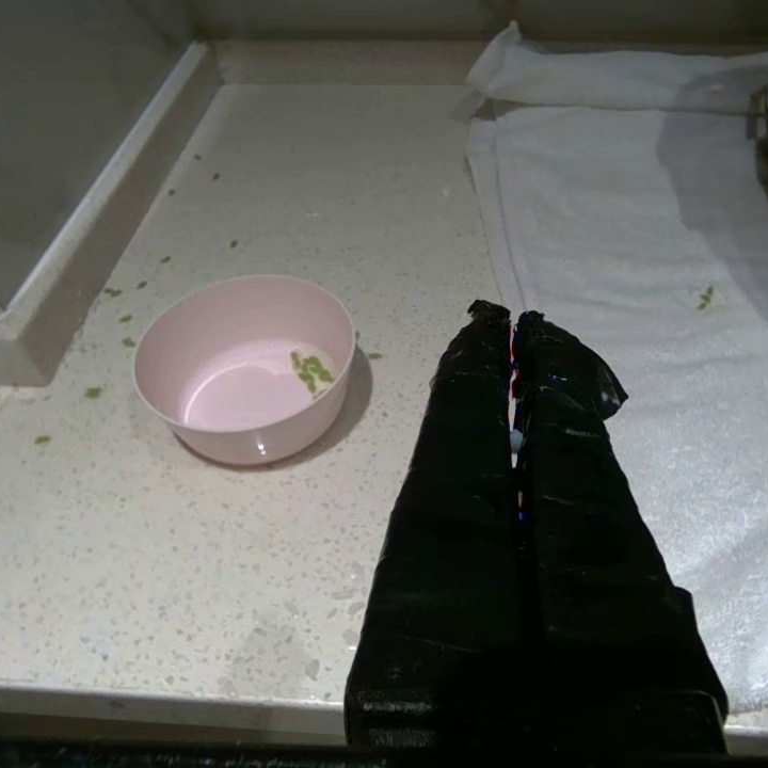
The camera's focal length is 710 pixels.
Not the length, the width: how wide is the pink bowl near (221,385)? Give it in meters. Best guess: 0.12 m.
